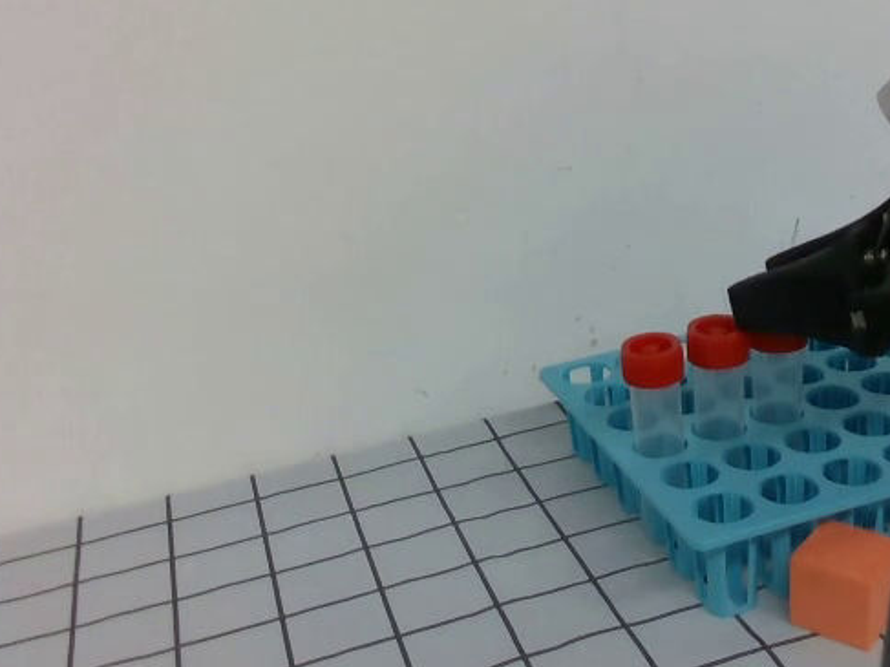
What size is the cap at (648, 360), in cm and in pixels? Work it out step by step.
Actual size ≈ 2.8 cm
Endpoints: (622, 360), (682, 360)
Apparent size = 682 - 622 = 60 px
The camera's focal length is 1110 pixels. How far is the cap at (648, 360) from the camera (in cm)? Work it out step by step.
Depth = focal length · actual size / apparent size = 1110 · 2.8 / 60 = 51.8 cm
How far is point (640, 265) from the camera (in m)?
0.71
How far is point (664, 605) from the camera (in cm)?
51.1
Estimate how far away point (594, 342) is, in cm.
71.7
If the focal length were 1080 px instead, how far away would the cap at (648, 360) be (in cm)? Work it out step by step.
Depth = focal length · actual size / apparent size = 1080 · 2.8 / 60 = 50.4 cm
